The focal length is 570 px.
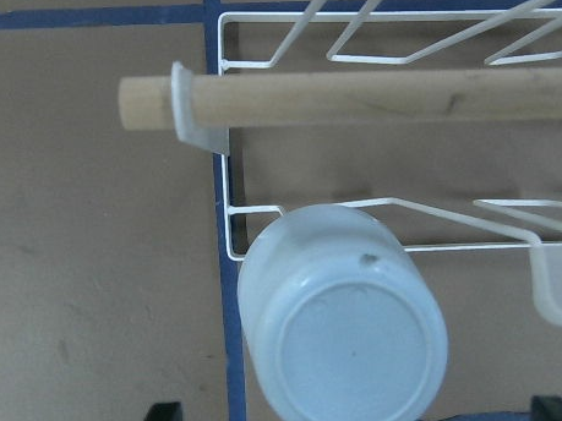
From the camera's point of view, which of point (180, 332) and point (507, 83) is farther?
point (180, 332)

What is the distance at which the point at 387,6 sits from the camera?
12.27 inches

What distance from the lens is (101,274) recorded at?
321 millimetres

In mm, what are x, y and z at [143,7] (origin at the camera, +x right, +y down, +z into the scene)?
(-75, -111, 312)

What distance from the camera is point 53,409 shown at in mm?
326

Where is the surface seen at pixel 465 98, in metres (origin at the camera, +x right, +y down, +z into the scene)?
(0.047, -0.029, 0.142)

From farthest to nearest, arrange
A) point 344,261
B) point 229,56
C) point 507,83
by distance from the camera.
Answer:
point 229,56, point 344,261, point 507,83

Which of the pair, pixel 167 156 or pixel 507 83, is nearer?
pixel 507 83

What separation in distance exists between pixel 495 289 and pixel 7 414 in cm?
28.4

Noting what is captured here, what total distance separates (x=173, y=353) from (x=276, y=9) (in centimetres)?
20.0

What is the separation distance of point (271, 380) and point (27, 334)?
0.21m

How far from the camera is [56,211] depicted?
31.9 centimetres

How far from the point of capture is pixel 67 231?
0.32 metres

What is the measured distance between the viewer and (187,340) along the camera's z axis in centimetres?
32.4

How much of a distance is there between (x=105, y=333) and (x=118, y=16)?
0.574 feet

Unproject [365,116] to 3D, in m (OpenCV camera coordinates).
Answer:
(0.022, -0.024, 0.145)

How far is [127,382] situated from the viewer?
0.33 metres

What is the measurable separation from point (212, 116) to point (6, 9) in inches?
9.03

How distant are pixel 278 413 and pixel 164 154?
7.34 inches

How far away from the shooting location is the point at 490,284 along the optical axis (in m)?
0.32

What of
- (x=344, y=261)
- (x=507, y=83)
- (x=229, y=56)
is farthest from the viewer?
(x=229, y=56)

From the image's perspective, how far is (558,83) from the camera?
142 millimetres

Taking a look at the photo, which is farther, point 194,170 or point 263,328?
point 194,170
